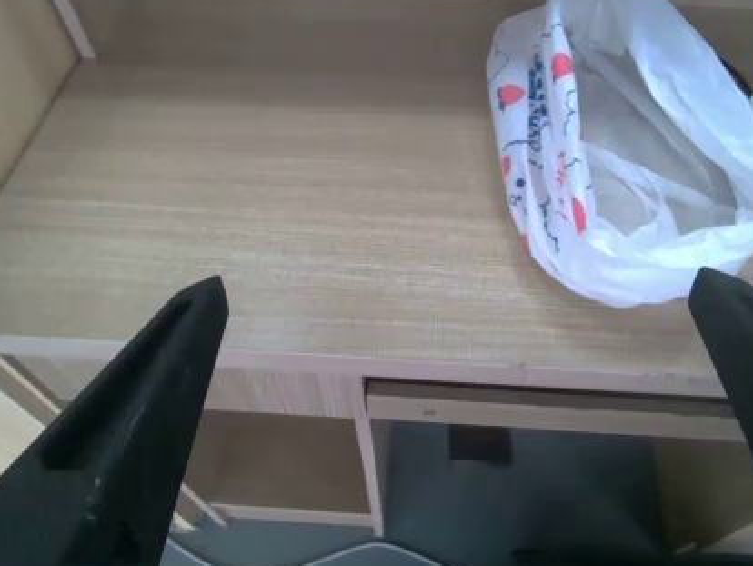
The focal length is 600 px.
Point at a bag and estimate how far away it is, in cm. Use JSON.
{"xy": [652, 190], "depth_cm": 48.7}
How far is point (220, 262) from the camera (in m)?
0.45
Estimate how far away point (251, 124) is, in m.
0.53
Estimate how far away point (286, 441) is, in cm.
94.5
